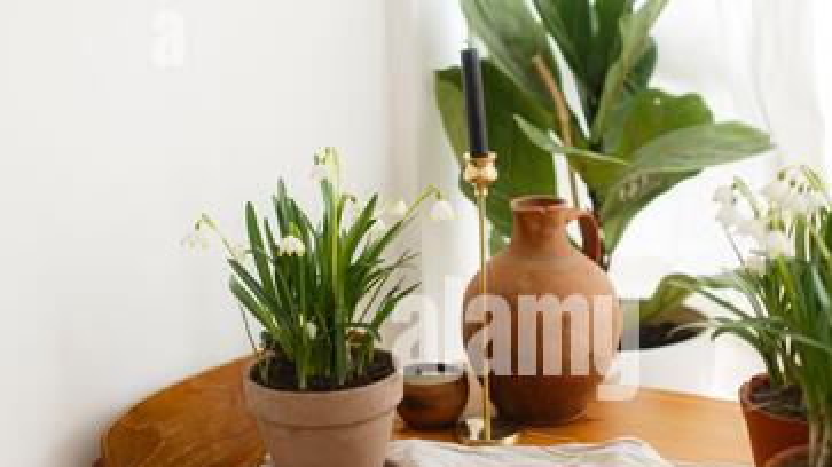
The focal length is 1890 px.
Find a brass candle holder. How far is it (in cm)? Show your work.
Pixel: (487, 420)
Opposite edges: (480, 156), (487, 445)
Size in the image = √((487 - 480)² + (445 - 156)²) = 289 px
Real size ≈ 25.7 cm
Distance from the camera = focal length · real size / size in the image = 1890 · 25.7 / 289 = 168.1 cm
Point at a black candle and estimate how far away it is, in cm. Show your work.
Pixel: (475, 104)
Opposite edges: (468, 49), (480, 156)
Size in the image = √((480 - 468)² + (156 - 49)²) = 108 px
Real size ≈ 9.1 cm
Distance from the camera = focal length · real size / size in the image = 1890 · 9.1 / 108 = 159.2 cm
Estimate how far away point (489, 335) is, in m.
1.675
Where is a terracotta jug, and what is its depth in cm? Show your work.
Pixel: (544, 317)
Opposite edges: (539, 424), (551, 198)
Size in the image = √((551 - 539)² + (424 - 198)²) = 226 px
Real size ≈ 20.1 cm
Distance from the camera = focal length · real size / size in the image = 1890 · 20.1 / 226 = 168.1 cm
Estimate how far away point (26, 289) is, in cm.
146.4
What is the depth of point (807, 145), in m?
1.877
